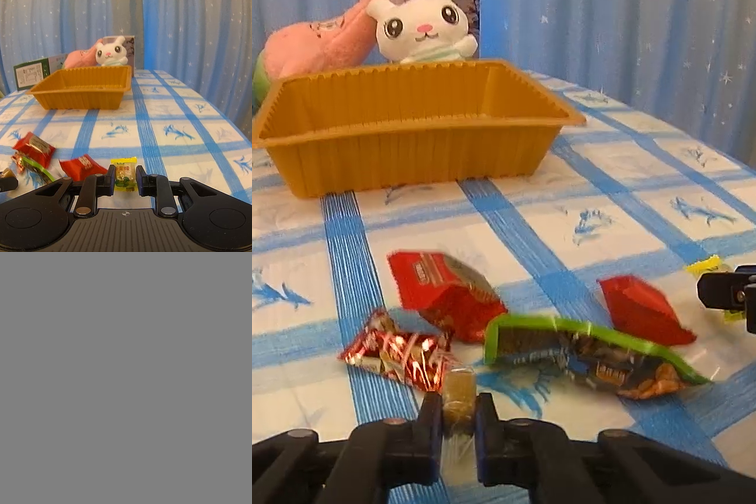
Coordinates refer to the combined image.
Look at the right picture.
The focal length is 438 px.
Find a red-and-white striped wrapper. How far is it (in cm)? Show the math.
Pixel: (406, 356)
Opposite edges: (389, 379), (410, 332)
Apparent span = √((410 − 389)² + (379 − 332)²) = 51 px
True span ≈ 2.4 cm
Distance from the camera = focal length × true span / apparent span = 438 × 2.4 / 51 = 20.6 cm
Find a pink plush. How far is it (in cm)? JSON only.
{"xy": [320, 43], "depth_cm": 52.3}
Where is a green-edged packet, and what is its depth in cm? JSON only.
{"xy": [588, 356], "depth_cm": 18.2}
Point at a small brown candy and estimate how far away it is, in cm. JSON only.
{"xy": [459, 398], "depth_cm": 14.4}
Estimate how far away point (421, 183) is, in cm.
36.0
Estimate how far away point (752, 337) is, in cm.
21.9
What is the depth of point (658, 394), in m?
0.188
